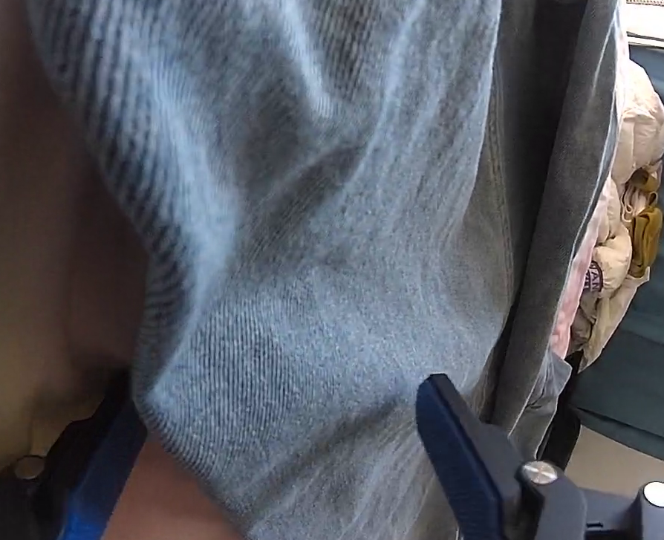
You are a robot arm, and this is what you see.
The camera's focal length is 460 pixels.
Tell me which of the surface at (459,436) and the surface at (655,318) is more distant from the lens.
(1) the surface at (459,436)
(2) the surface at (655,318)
(2) the surface at (655,318)

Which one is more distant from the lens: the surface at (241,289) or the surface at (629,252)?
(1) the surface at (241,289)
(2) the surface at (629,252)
(2) the surface at (629,252)

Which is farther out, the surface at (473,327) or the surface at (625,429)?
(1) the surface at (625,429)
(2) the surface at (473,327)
(1) the surface at (625,429)

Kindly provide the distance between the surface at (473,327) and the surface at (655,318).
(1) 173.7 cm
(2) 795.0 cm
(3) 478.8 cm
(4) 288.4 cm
(1) 173.7 cm

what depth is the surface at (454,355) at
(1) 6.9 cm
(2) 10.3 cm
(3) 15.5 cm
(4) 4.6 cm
(3) 15.5 cm

